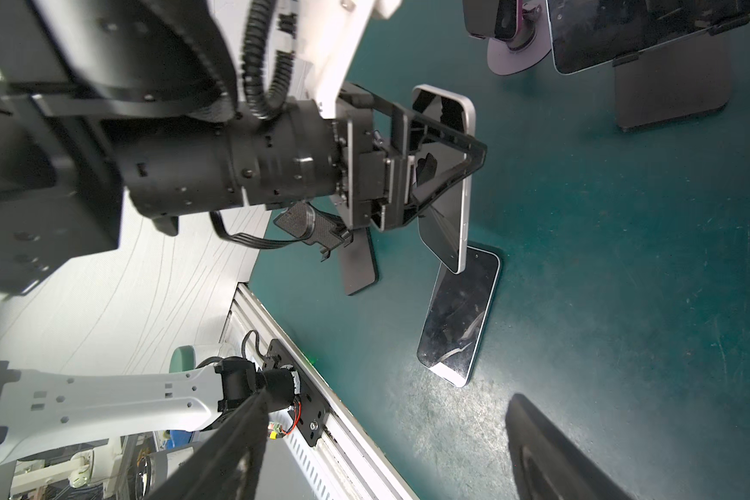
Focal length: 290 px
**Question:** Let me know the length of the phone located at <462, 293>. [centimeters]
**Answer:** 14.7 cm

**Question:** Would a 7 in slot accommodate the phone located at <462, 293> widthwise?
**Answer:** yes

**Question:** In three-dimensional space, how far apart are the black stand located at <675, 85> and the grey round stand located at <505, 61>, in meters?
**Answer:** 0.172 m

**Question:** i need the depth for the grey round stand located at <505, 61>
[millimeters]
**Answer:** 359 mm

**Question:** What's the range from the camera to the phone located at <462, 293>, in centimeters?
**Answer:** 33.7 cm

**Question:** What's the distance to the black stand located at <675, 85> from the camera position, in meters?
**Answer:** 0.247 m

